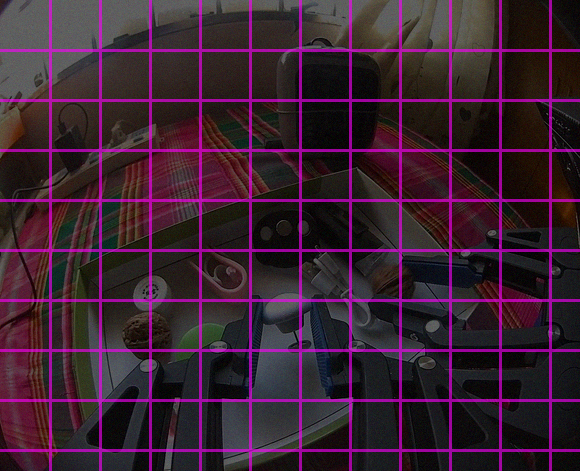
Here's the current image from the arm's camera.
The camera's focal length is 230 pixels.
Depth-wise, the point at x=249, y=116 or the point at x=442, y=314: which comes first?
The point at x=442, y=314.

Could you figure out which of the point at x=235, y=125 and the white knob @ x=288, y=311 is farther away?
The point at x=235, y=125.

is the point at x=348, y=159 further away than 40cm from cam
No.

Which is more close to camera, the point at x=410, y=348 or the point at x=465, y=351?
The point at x=465, y=351.

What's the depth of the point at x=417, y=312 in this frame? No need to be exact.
10cm.

